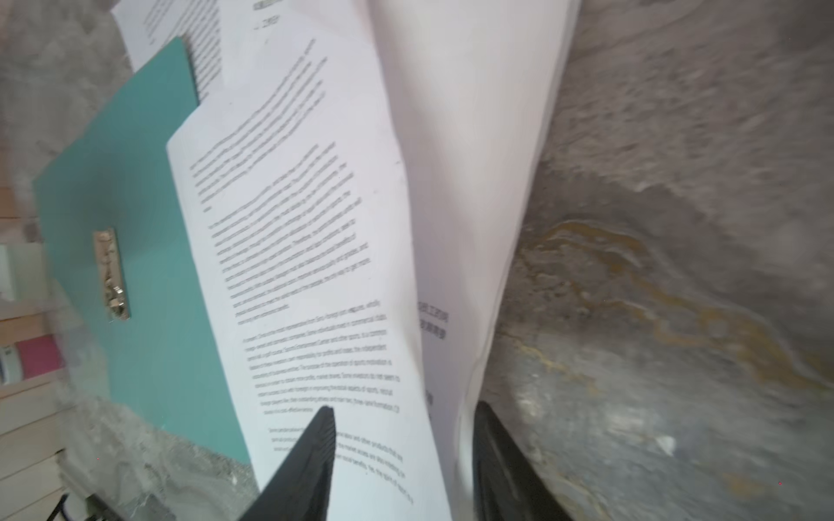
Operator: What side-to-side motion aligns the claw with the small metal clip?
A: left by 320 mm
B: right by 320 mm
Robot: A
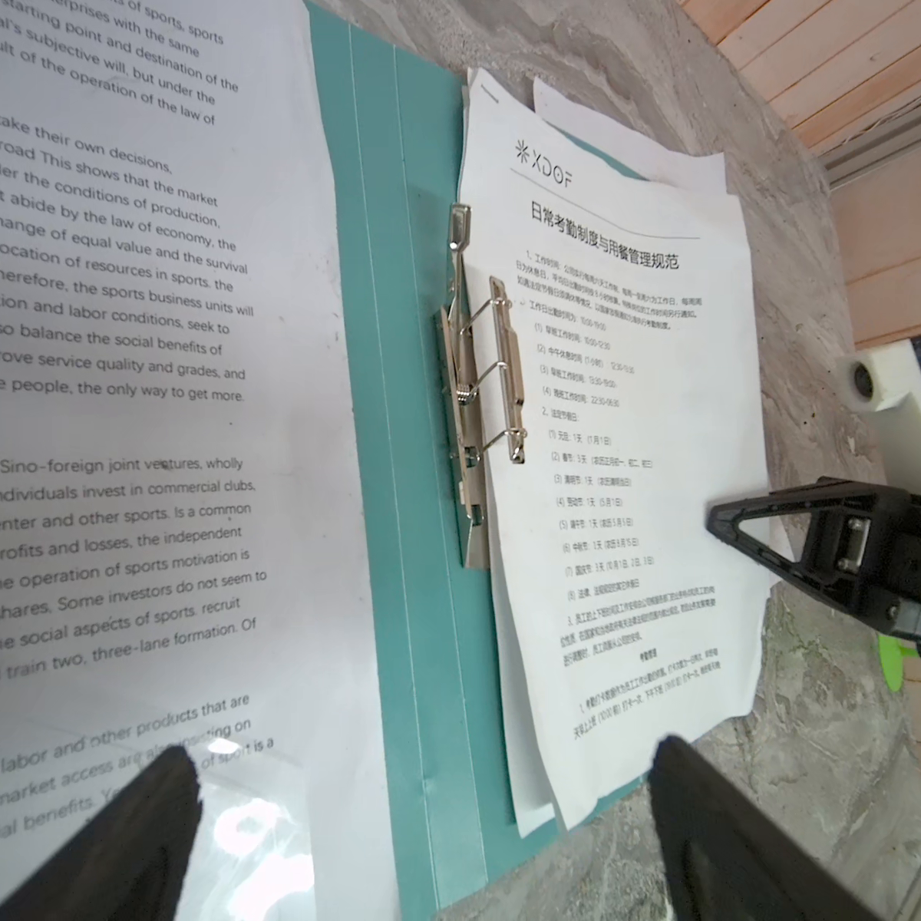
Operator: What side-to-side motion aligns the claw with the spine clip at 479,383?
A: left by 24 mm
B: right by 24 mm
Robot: B
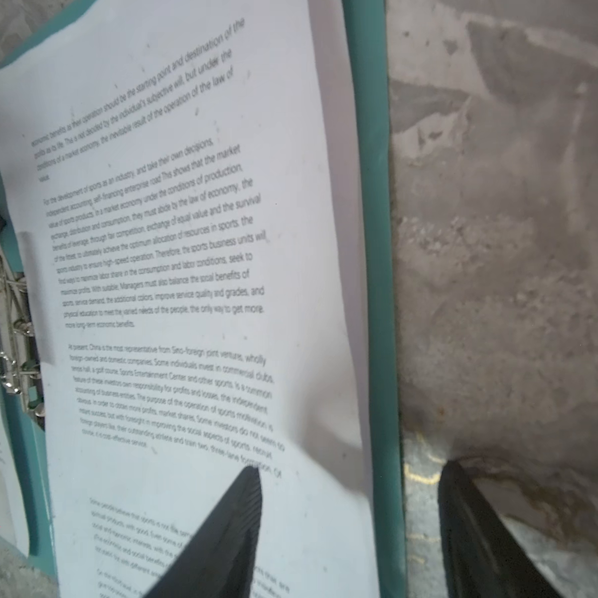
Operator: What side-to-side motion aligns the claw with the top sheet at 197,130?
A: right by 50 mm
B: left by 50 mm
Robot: B
